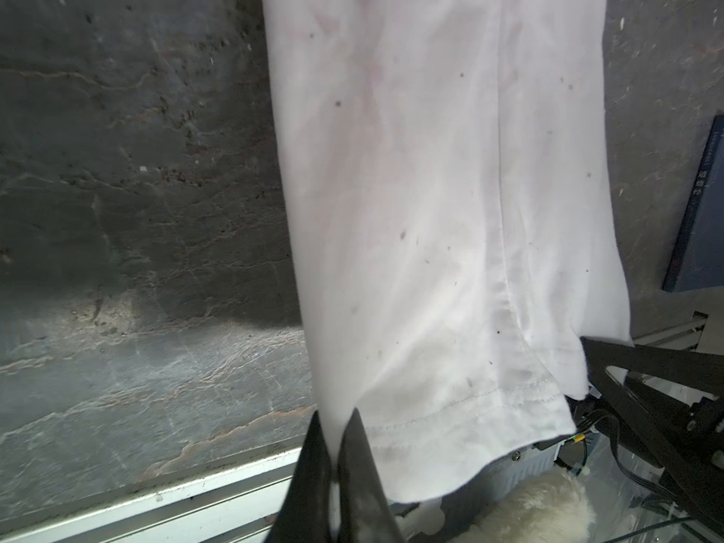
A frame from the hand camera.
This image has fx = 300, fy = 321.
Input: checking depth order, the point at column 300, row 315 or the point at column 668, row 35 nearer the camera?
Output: The point at column 300, row 315.
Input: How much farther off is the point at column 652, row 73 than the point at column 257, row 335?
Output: Around 12.8cm.
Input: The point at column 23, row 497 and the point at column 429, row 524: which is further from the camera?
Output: The point at column 429, row 524.
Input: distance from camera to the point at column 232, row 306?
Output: Around 13.8cm.
